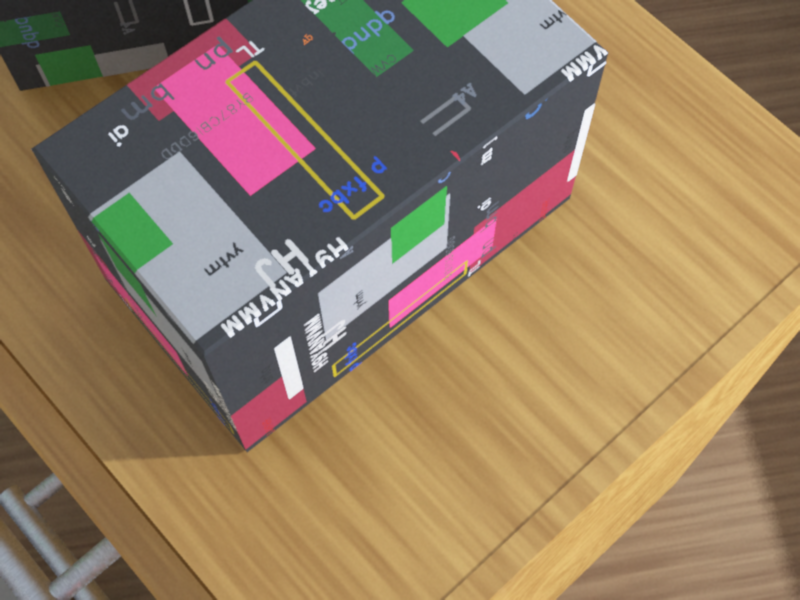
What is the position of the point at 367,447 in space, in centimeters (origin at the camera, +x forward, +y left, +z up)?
(32.1, 0.9, -4.0)

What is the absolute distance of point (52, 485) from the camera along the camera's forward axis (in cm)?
54.0

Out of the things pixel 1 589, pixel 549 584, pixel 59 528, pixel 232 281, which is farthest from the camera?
pixel 59 528

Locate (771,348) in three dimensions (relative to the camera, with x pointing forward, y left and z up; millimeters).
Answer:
(387, -120, -16)

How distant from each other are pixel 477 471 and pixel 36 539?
11.20 inches

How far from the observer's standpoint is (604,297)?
33.8 centimetres

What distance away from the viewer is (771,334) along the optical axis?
0.34m

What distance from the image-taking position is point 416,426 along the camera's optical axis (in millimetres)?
323

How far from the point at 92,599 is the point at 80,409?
222 millimetres

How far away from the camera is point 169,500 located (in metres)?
0.32

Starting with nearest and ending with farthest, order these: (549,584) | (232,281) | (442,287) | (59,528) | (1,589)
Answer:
(232,281) → (442,287) → (549,584) → (1,589) → (59,528)

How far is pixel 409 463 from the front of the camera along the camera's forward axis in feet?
1.05

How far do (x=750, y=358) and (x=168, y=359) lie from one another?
0.551 feet

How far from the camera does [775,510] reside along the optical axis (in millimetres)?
614

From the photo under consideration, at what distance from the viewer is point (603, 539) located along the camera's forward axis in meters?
0.51

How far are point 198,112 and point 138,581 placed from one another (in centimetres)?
38.4

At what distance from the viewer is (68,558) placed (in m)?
0.53

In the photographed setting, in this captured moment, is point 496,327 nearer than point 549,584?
Yes

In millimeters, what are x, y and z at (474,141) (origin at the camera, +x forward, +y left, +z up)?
(272, -17, 36)

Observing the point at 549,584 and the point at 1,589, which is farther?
the point at 1,589

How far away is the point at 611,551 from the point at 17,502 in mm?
289

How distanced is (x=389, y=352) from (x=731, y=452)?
0.35 metres

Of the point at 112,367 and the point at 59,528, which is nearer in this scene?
the point at 112,367
